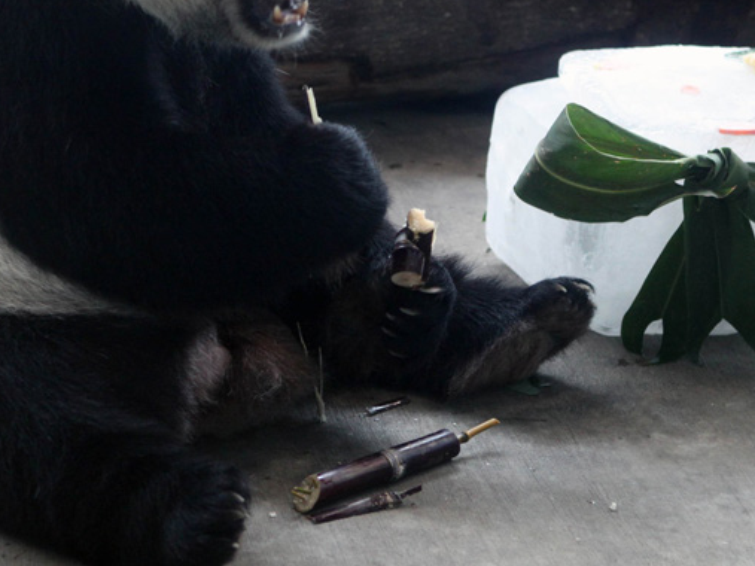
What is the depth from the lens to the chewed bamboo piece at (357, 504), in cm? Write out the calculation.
Edges: (307, 515), (419, 492)
Real span across the view ≈ 21.0 cm
Span in the image = sqrt((419 - 307)^2 + (515 - 492)^2) = 114 px
Focal length ≈ 1210 px
Depth = focal length * real span / span in the image = 1210 * 21.0 / 114 = 222.9 cm
